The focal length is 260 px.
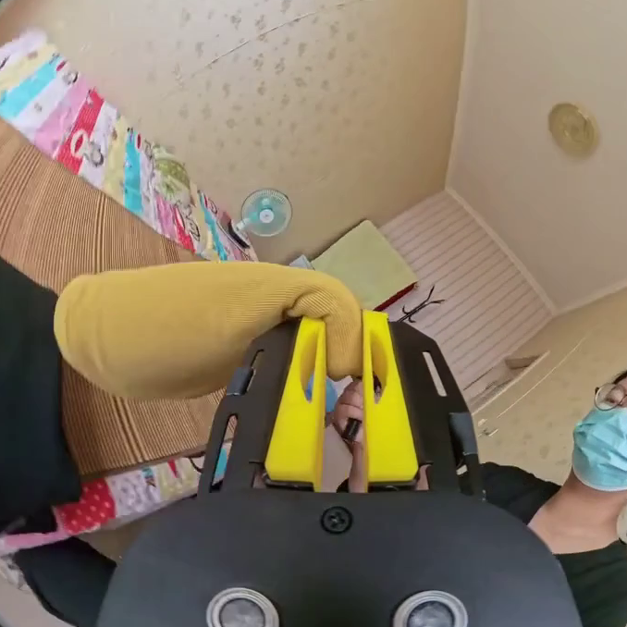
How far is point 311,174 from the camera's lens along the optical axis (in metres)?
2.12

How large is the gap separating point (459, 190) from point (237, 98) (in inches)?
117.23

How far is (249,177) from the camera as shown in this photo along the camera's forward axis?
1.87 metres

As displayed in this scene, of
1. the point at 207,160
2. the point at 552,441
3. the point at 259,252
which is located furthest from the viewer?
the point at 259,252

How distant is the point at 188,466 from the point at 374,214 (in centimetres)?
313.5

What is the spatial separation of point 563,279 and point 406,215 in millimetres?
2176

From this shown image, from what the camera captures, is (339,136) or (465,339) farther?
(465,339)

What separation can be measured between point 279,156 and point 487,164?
2.18 m

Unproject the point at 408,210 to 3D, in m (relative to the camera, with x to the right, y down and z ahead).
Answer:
(1.268, -1.430, 3.254)

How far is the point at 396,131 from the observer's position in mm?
2010

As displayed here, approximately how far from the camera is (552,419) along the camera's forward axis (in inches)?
33.64

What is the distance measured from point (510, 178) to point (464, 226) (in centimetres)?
108.3

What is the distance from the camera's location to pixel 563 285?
2.03m

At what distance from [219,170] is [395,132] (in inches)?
63.35

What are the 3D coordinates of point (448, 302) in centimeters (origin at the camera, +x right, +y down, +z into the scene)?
(161.5, -13.6, 286.3)

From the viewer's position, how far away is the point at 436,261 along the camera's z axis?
3009 mm

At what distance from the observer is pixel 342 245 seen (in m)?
3.05

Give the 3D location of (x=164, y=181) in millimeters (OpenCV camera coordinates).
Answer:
(-832, -706, 1206)

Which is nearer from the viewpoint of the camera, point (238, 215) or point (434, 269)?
point (238, 215)

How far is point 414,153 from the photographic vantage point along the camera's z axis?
2.35 metres

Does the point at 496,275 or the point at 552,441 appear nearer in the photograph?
the point at 552,441

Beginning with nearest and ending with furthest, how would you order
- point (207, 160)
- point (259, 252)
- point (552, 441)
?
point (552, 441) < point (207, 160) < point (259, 252)

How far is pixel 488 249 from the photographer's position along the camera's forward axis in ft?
9.33
